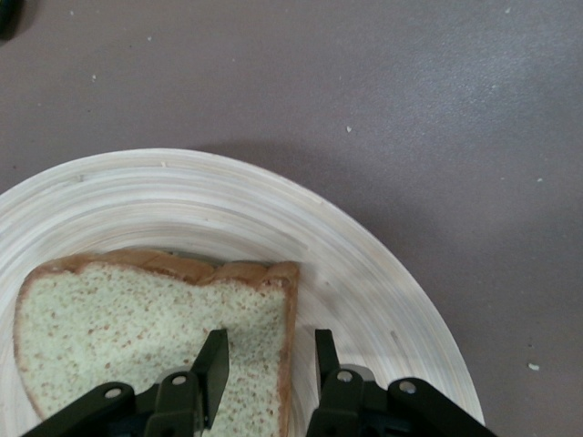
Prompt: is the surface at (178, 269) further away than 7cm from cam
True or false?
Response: true

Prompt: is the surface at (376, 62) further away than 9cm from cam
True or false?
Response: true

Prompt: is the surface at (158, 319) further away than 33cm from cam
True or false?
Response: false

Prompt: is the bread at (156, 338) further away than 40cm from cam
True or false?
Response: false

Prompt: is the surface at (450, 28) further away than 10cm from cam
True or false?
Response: true

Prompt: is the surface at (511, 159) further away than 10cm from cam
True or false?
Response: true

